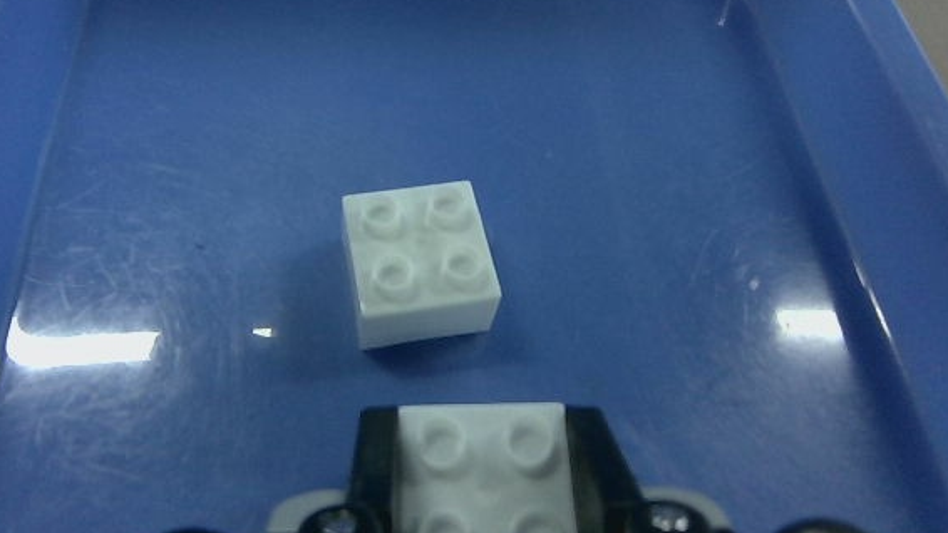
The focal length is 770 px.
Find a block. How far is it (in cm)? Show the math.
Position in the image: (422, 269)
Opposite edges: (412, 188), (432, 337)
Size in the image = sqrt((432 - 412)^2 + (337 - 188)^2) = 150 px
Physical size ≈ 3.6 cm
Depth = focal length * physical size / size in the image = 770 * 3.6 / 150 = 18.5 cm
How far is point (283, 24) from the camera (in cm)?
24.4
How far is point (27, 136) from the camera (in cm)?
20.8
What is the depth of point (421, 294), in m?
0.173
